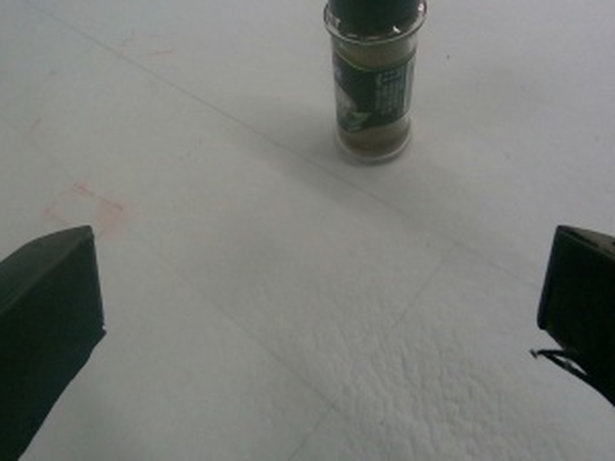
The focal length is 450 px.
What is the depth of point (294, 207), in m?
0.23
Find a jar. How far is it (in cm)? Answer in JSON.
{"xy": [372, 70], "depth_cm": 19.0}
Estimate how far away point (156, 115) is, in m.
0.29
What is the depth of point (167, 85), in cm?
30.7
